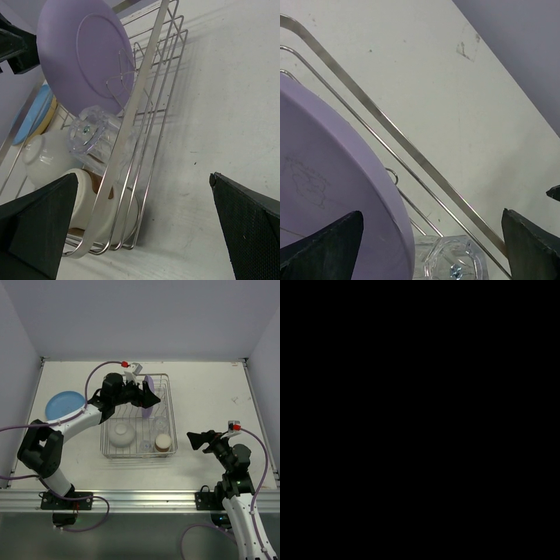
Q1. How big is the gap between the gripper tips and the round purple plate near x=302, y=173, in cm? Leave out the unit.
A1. 10.5

